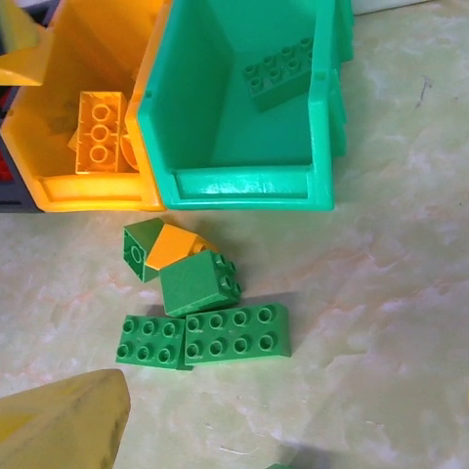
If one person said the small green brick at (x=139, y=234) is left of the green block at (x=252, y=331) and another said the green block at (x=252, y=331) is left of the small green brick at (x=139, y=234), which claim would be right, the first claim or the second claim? The first claim.
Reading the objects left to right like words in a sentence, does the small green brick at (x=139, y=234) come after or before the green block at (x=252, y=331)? Before.
